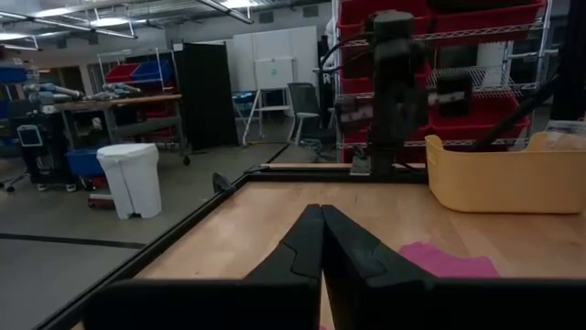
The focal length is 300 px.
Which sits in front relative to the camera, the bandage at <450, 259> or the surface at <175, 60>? bandage at <450, 259>
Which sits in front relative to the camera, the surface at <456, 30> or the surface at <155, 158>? surface at <456, 30>
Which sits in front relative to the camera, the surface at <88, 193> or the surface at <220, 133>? surface at <88, 193>
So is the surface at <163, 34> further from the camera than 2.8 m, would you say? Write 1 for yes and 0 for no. 1
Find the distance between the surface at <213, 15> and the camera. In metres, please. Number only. 5.22
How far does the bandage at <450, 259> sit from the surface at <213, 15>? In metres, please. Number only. 5.82
